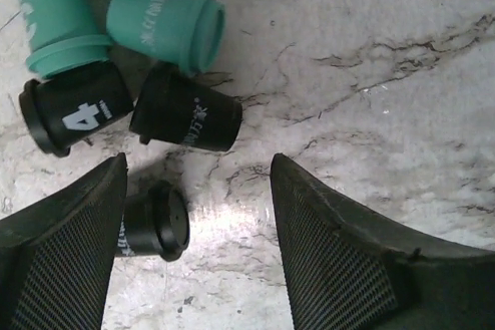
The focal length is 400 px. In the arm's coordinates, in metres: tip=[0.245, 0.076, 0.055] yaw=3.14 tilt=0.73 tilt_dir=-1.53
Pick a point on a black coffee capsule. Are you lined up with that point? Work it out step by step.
Black coffee capsule: at (67, 107)
Where the gripper would land if lowered vertically: (194, 152)
Offset right in the image ~ -0.051 m
Offset up in the image ~ 0.021 m
Image right, in the arm's axes = (cos(yaw), sin(yaw)) = (cos(3.14), sin(3.14)) = (-1.000, 0.002)
Image up, in the arm's axes = (-sin(yaw), cos(yaw)) = (-0.002, -1.000)
Move = offset right * image right + offset up * image up = -0.051 * (-1.000, 0.002) + 0.021 * (-0.002, -1.000) = (0.051, -0.021) m
Target = tip + move = (0.245, 0.076) + (0.051, -0.021) = (0.296, 0.055) m
Length of the move = sqrt(0.051**2 + (-0.021)**2) = 0.055 m
Lined up (within 0.02 m)? 0.055 >= 0.02, so no
